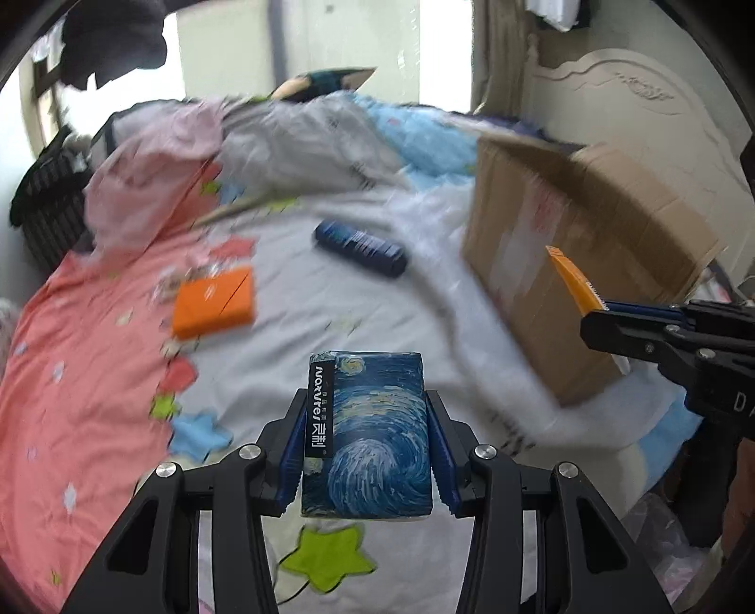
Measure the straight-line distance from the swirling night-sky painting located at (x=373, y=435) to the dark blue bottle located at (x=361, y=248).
0.274 meters.

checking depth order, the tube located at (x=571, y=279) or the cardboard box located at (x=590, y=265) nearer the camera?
The tube.

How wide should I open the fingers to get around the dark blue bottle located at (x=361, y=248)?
0.041 meters.

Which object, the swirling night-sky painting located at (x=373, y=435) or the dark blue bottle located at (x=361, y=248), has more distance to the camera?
The dark blue bottle.

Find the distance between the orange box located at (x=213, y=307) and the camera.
0.281 meters.

